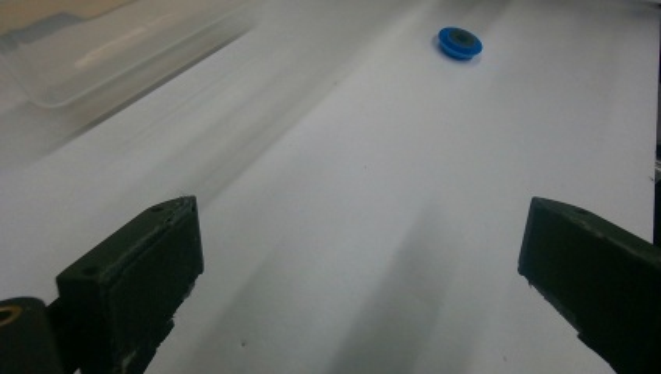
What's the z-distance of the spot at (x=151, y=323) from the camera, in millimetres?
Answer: About 63 millimeters
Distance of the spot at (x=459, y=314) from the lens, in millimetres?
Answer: About 128 millimeters
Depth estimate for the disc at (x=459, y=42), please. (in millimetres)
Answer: About 213 millimeters
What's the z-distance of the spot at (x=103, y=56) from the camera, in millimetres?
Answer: About 171 millimeters
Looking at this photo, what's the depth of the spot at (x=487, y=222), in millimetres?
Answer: About 152 millimeters
